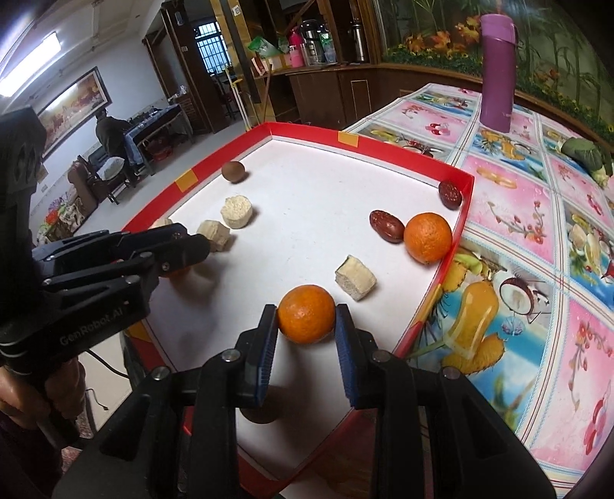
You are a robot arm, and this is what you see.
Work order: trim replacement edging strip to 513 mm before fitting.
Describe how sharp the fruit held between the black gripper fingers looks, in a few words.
Fairly sharp and in focus.
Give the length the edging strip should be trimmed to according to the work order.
The edging strip should be trimmed to 513 mm.
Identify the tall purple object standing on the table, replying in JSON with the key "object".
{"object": "bottle"}
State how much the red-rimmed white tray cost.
I can't tell the tray's price from the photo.
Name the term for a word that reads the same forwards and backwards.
A palindrome.
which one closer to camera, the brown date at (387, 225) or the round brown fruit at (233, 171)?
The brown date.
